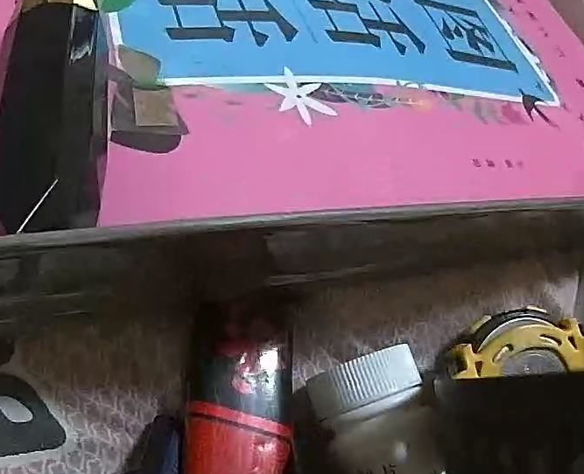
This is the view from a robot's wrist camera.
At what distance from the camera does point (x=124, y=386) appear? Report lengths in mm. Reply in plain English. Measured from the camera, point (x=124, y=386) is 103 mm away.
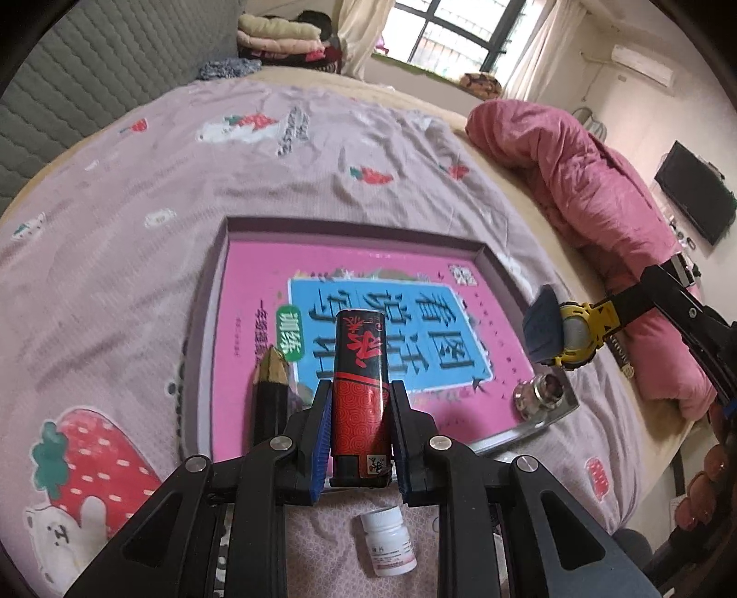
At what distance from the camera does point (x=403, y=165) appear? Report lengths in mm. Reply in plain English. Measured from the camera, point (x=403, y=165) is 447 mm away.
